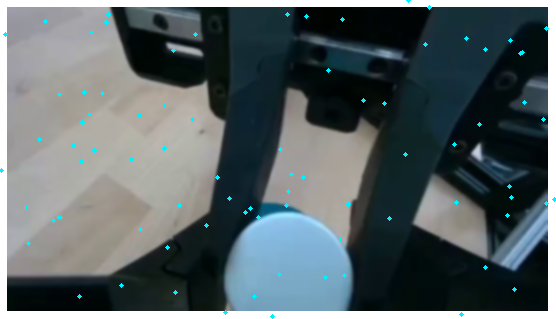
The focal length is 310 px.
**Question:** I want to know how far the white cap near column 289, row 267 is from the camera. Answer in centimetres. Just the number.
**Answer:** 5.3

